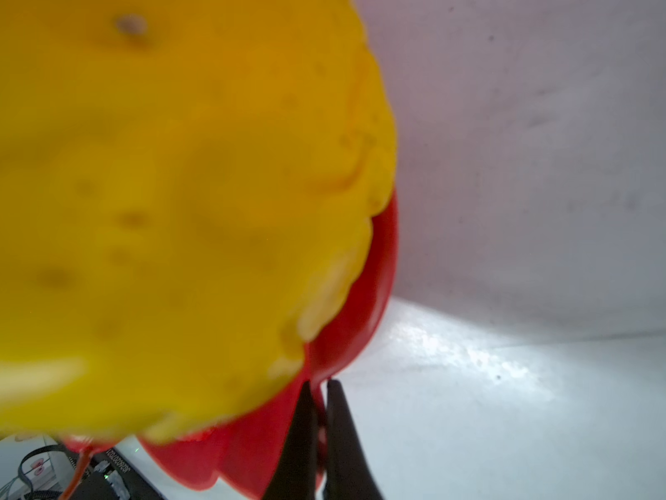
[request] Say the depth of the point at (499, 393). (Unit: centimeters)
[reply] I'd say 11.3 cm.
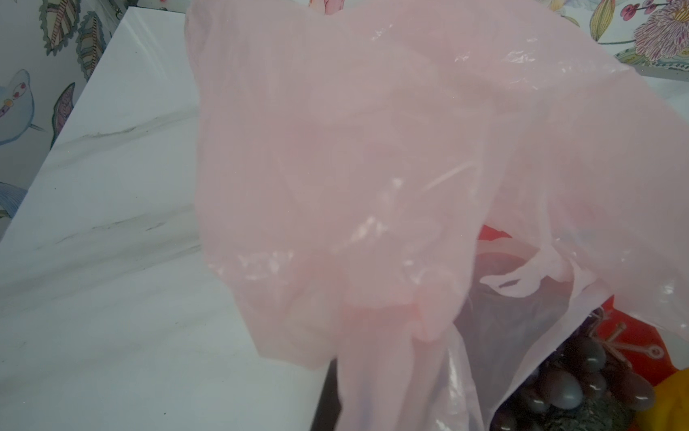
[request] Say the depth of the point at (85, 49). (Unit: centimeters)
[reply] I'd say 34.9 cm.
